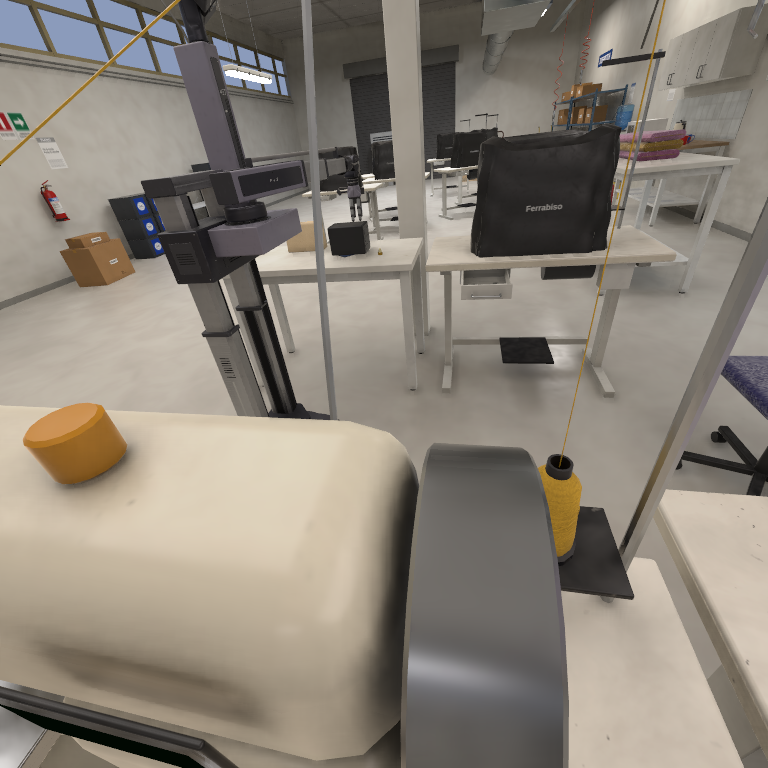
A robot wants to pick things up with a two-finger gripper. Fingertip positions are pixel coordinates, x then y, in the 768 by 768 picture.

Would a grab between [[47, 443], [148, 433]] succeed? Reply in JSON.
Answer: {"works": true}

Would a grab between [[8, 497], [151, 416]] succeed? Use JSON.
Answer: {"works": true}

